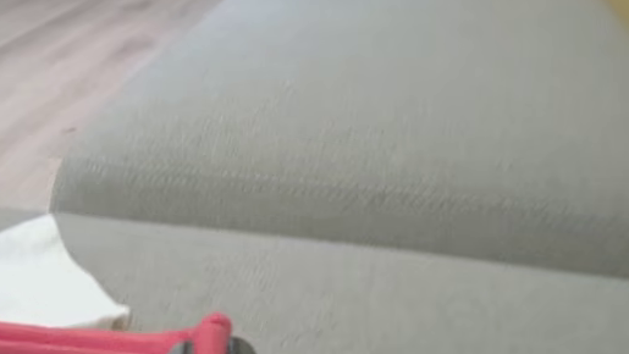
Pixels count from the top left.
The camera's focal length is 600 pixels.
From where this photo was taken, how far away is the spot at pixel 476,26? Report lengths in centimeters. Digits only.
73

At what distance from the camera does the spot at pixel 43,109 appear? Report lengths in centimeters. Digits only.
148

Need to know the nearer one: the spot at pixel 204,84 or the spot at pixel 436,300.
spot at pixel 436,300

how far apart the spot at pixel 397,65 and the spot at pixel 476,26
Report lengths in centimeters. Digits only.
16

